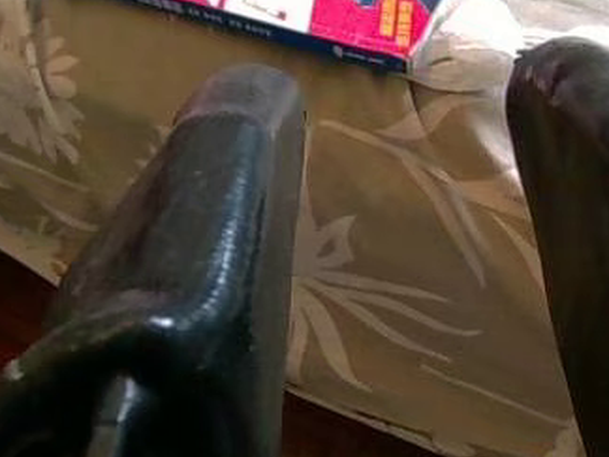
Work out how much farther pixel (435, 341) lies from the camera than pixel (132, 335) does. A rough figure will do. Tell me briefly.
Looks like 325mm.
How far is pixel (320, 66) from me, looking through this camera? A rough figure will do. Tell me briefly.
Close to 341mm.
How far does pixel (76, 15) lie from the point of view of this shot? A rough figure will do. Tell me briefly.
Around 393mm.
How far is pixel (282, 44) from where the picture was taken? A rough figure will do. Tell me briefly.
Pixel (282, 44) sits about 347mm away.
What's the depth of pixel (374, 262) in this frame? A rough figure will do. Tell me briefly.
Roughly 375mm from the viewpoint.
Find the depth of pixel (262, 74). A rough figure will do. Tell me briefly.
About 88mm.
